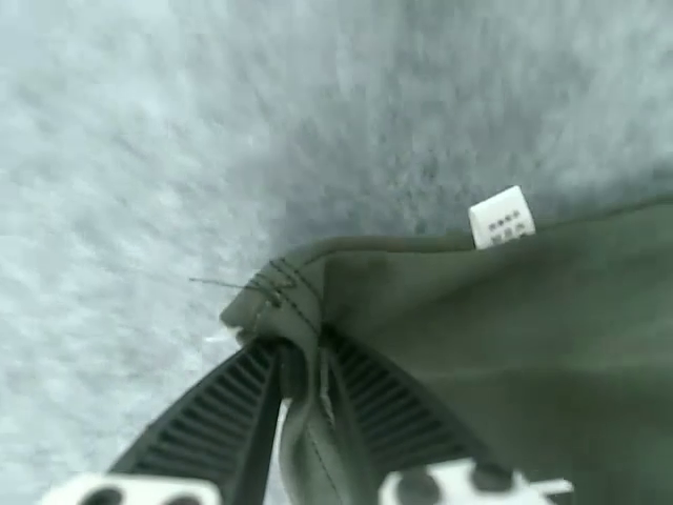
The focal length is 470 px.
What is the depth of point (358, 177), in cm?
14.1
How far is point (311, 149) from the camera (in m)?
0.14
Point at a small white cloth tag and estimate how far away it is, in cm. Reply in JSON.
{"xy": [502, 218], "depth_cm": 13.8}
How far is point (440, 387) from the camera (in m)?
0.14
